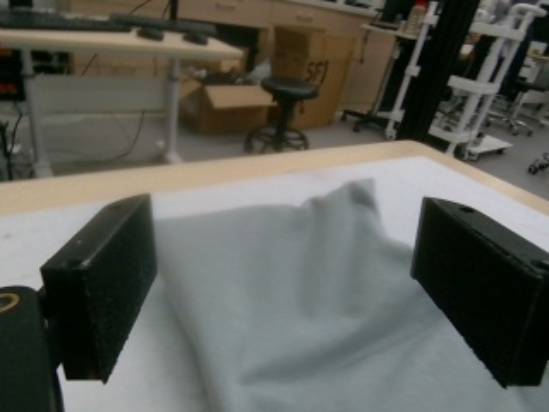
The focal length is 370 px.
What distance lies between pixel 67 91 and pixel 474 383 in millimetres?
1679

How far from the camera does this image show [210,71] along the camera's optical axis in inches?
93.85

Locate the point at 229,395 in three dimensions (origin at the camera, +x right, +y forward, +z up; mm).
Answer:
(-22, 177, -91)

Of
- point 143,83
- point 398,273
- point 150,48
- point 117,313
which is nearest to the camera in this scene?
point 117,313

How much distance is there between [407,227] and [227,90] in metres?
2.048

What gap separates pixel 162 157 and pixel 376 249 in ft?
5.815

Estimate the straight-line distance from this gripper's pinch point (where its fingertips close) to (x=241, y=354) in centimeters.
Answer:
10.4

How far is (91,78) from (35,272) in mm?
1514

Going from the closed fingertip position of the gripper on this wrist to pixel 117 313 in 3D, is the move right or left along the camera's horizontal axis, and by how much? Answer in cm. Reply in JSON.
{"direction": "left", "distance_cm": 3.4}

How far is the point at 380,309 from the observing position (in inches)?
8.32

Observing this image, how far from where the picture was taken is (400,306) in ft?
0.709

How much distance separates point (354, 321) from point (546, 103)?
549.2 centimetres

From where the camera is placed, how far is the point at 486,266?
81mm

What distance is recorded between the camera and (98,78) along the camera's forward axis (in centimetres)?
151.5

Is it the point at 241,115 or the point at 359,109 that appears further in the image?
the point at 359,109

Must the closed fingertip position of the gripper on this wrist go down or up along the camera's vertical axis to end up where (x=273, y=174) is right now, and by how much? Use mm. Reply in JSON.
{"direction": "up", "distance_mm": 44}

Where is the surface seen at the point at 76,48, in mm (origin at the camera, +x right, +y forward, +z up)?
(-596, 1077, 473)

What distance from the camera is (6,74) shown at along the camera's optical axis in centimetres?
218.1

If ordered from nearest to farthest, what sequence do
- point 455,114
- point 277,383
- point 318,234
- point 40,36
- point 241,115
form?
point 277,383 < point 318,234 < point 40,36 < point 241,115 < point 455,114

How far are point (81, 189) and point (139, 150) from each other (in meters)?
1.686

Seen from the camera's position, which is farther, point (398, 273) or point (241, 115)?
point (241, 115)

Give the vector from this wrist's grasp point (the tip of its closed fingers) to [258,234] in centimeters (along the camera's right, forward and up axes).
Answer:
(-1.2, 12.9, -1.1)

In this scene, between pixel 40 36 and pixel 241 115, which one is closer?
pixel 40 36

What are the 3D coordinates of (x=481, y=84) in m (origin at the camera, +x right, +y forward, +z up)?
(1.358, 2.549, 0.798)

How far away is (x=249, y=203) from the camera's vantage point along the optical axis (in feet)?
1.177

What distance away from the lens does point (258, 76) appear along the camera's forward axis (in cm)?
252.9

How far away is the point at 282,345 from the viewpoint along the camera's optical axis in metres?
0.199
